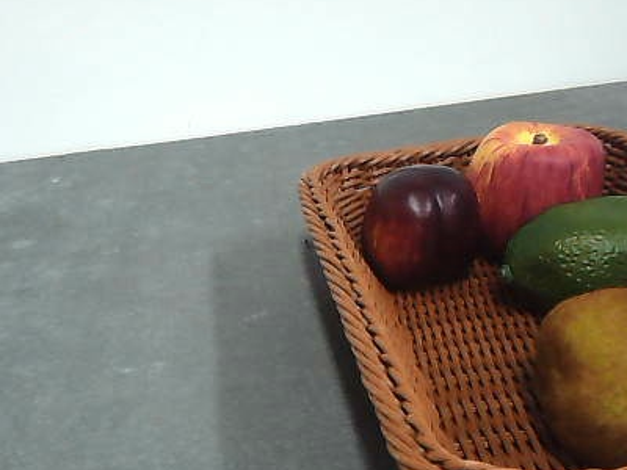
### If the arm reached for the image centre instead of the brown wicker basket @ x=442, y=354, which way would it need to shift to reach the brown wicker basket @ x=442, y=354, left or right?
right

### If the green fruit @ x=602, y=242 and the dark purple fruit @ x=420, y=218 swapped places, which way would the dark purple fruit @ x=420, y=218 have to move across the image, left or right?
right

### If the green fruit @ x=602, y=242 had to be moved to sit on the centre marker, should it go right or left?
left

